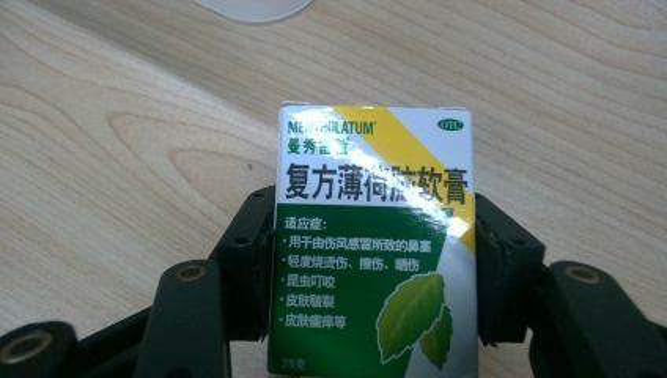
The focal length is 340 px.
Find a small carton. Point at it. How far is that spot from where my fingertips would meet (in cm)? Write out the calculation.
Where the fingertips would meet: pixel (360, 208), depth ~ 11.2 cm
Small carton: pixel (376, 237), depth ~ 7.8 cm
Forward = object depth - fingertip depth = 7.8 - 11.2 = -3.4 cm
Right of the fingertips ~ 0.1 cm
Down from the fingertips ~ 0.4 cm
Straight-line distance = sqrt(forward**2 + right**2 + down**2) = sqrt((-3.4)**2 + 0.1**2 + 0.4**2) = 3.4 cm
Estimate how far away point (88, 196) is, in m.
0.12
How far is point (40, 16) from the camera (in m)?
0.14
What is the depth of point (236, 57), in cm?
13.2
